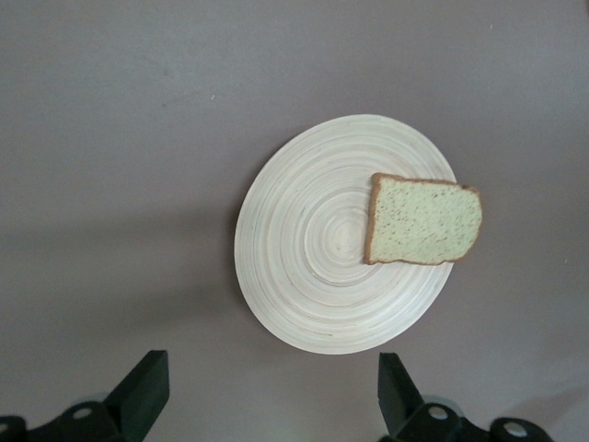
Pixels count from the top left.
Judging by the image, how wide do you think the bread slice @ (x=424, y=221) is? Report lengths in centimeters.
I'd say 14 centimeters.
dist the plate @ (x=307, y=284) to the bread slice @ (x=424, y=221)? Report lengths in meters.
About 0.17 meters.
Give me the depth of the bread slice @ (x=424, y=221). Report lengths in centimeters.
Approximately 44 centimeters.
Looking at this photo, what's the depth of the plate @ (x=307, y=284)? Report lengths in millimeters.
Estimated at 449 millimeters.
